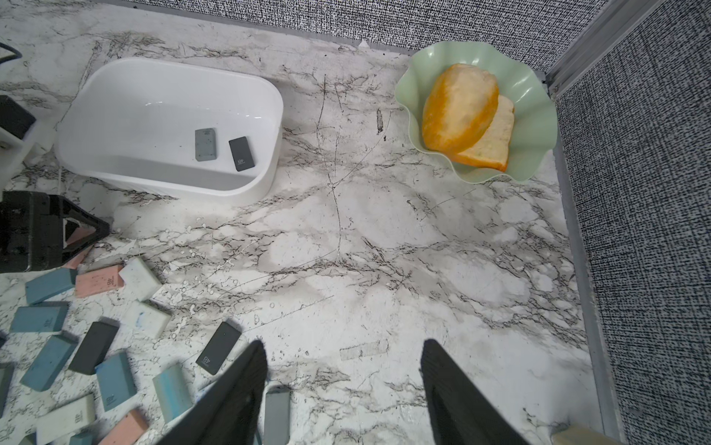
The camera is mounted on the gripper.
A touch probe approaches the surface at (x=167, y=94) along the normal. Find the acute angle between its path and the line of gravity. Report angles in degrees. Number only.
79
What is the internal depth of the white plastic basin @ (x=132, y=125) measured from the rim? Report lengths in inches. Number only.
2.5
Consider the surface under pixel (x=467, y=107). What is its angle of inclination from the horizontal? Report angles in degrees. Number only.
22
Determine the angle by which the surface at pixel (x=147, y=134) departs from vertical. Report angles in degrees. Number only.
87
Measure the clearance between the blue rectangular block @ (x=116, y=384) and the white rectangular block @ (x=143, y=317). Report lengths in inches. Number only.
0.9
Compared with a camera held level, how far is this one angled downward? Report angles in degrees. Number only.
70
